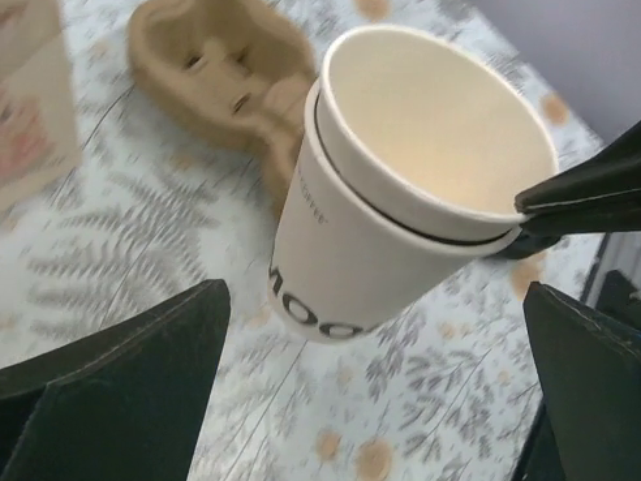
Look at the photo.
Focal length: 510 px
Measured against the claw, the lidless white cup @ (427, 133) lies right.
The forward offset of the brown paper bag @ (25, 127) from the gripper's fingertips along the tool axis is 0.116 metres.
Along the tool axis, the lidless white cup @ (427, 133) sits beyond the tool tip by 0.084 metres.
